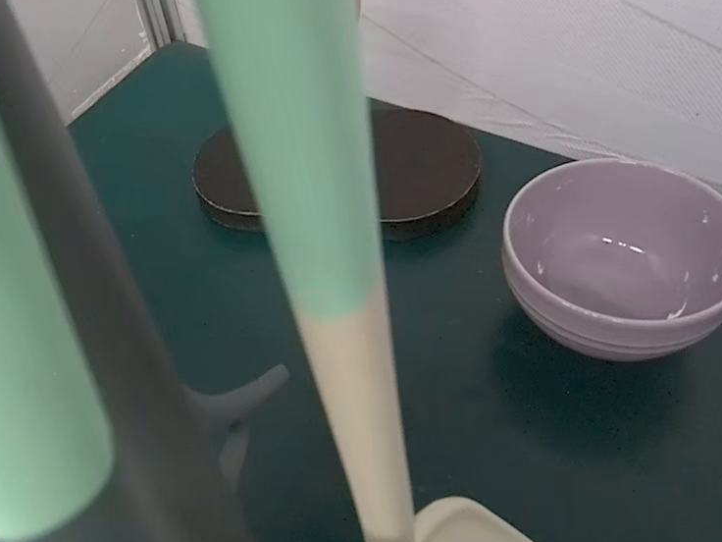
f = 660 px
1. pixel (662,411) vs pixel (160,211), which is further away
Pixel (160,211)
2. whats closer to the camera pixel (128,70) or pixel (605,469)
Pixel (605,469)
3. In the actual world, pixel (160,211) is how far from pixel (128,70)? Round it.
0.24 meters
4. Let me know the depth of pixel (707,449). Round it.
0.40 meters
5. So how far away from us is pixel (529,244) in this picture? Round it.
0.43 meters
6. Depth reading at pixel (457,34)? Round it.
0.54 meters
